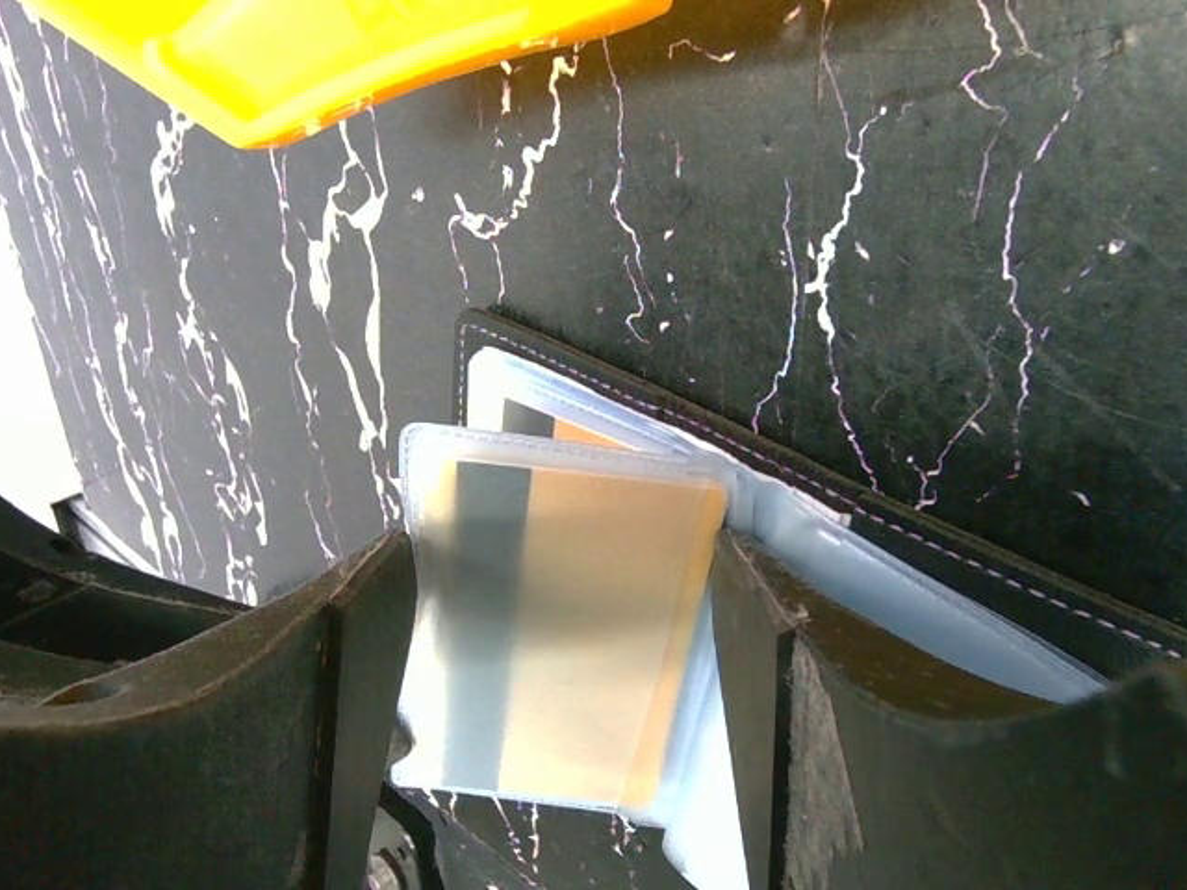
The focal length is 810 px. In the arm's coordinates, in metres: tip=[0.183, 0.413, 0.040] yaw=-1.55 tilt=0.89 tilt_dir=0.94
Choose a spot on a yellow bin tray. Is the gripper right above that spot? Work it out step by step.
Yellow bin tray: at (266, 65)
Going straight down, the gripper lands at: (562, 548)
Gap right in the image ≈ -0.065 m
Gap up in the image ≈ 0.084 m
Image right, in the arm's axes = (cos(yaw), sin(yaw)) = (cos(-1.55), sin(-1.55)) = (0.021, -1.000)
Image up, in the arm's axes = (-sin(yaw), cos(yaw)) = (1.000, 0.021)
Move = gap right * image right + gap up * image up = -0.065 * (0.021, -1.000) + 0.084 * (1.000, 0.021) = (0.083, 0.067) m
Goal = tip + move = (0.183, 0.413) + (0.083, 0.067) = (0.266, 0.480) m
Length of the move = sqrt(0.083^2 + 0.067^2) = 0.107 m
Lined up (within 0.02 m)? 0.107 >= 0.02, so no
